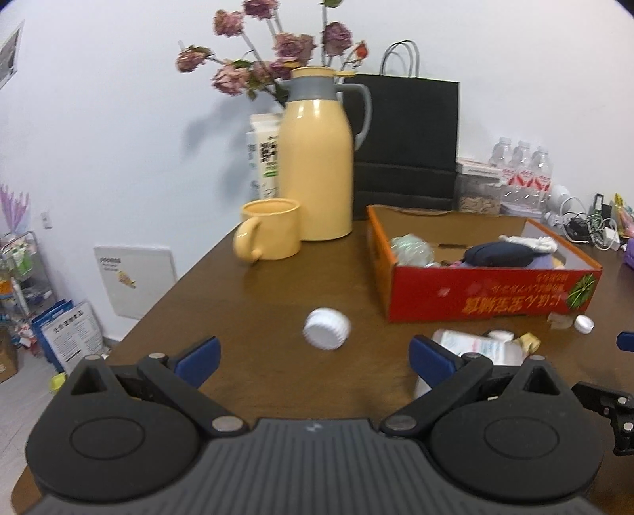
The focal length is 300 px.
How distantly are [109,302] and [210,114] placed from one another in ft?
3.062

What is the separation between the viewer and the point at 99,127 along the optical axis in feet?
2.454

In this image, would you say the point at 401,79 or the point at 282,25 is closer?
the point at 401,79

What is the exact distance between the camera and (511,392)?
0.065 meters

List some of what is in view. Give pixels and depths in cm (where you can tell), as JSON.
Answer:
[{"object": "red cardboard box", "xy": [491, 295], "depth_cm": 28.8}, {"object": "black paper bag", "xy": [403, 143], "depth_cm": 57.3}, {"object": "yellow jug", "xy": [314, 170], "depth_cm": 47.7}, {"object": "white ribbed cap", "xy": [326, 329], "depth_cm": 26.0}, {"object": "white bottle", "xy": [475, 347]}, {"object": "small white cap", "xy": [584, 324]}]

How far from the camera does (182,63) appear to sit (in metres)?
0.478

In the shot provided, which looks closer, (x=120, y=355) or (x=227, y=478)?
(x=227, y=478)

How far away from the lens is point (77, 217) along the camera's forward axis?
0.921 meters

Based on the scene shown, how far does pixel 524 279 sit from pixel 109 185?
115.9 cm

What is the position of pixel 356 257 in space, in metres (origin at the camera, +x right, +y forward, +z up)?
(0.065, 0.467, 0.011)

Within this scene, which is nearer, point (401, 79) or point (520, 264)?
point (520, 264)

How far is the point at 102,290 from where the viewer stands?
41.96 inches

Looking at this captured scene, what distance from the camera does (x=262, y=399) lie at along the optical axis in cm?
22.4

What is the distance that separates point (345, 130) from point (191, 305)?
37.7cm

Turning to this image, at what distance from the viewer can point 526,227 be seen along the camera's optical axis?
465 mm

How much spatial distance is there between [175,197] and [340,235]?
0.579m

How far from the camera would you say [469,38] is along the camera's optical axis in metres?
0.508

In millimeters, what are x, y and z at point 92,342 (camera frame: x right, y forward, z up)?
(-1100, 1116, -382)
